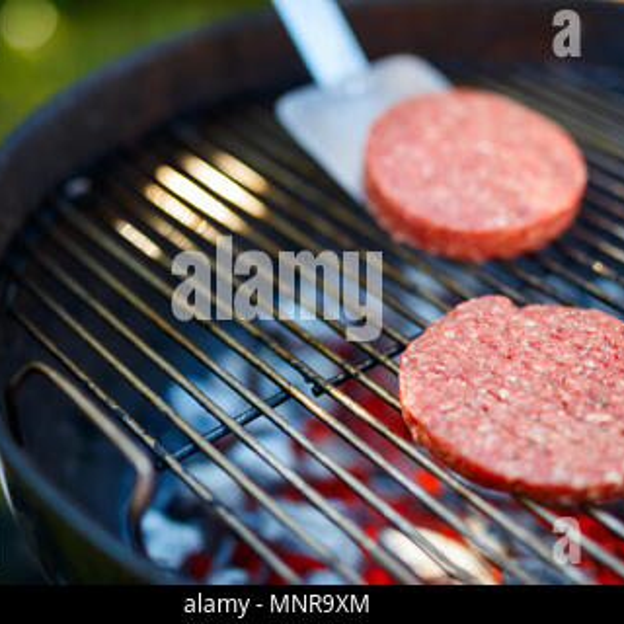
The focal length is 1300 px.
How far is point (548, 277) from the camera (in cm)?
54.8
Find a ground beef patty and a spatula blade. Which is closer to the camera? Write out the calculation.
Ground beef patty: at (545, 398), depth ≈ 46.2 cm
Spatula blade: at (351, 114), depth ≈ 60.3 cm
Compare the depths: 46.2 < 60.3
Closer to the camera: ground beef patty
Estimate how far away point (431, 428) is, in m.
0.455
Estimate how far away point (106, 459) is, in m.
0.506
